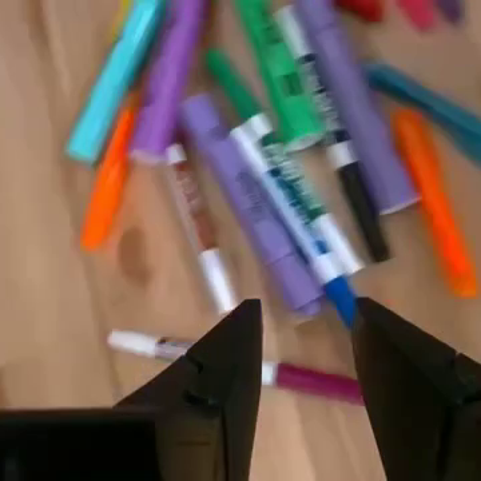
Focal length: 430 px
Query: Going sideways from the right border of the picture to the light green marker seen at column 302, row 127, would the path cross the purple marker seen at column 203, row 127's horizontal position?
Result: no
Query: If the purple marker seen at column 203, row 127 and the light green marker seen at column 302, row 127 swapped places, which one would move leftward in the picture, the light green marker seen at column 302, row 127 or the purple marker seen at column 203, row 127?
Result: the light green marker
